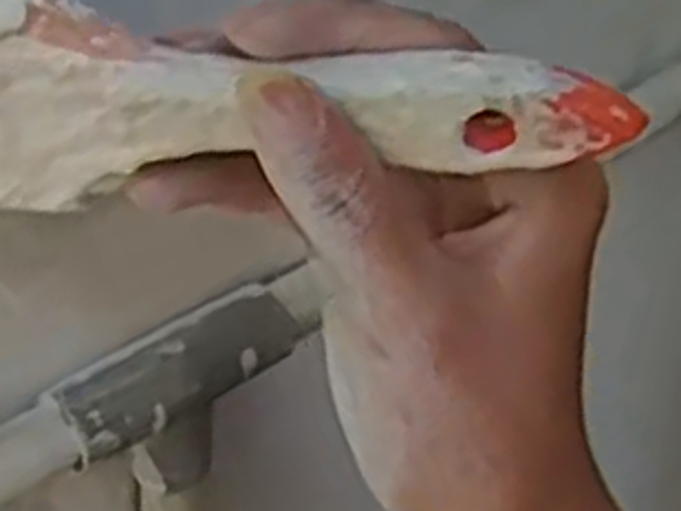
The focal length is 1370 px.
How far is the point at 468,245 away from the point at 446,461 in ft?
0.155

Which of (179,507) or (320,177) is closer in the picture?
(320,177)

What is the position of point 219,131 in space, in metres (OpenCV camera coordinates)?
(-0.026, -0.027, 0.298)

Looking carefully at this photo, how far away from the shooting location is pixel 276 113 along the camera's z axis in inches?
10.83

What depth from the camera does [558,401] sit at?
311 mm

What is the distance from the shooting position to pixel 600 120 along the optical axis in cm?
28.3

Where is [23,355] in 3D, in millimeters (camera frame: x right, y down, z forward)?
(-98, 31, 420)

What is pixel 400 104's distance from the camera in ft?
0.933

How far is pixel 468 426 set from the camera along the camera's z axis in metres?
0.296

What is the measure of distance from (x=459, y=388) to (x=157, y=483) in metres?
0.204

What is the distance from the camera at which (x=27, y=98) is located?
296mm

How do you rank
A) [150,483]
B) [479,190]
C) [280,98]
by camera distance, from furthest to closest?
1. [150,483]
2. [479,190]
3. [280,98]

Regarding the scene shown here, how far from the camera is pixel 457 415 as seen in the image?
0.969 feet

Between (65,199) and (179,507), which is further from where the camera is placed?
(179,507)

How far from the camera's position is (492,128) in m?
0.292

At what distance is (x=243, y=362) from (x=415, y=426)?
166 mm

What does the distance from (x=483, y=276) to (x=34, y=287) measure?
0.164 metres

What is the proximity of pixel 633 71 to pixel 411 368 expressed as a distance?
326mm

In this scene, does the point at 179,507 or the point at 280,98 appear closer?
the point at 280,98

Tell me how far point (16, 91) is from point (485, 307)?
0.112 m

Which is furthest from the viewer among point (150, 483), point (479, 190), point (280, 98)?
point (150, 483)

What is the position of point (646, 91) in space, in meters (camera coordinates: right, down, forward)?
(0.129, -0.069, 0.590)

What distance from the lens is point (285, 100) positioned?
274 mm
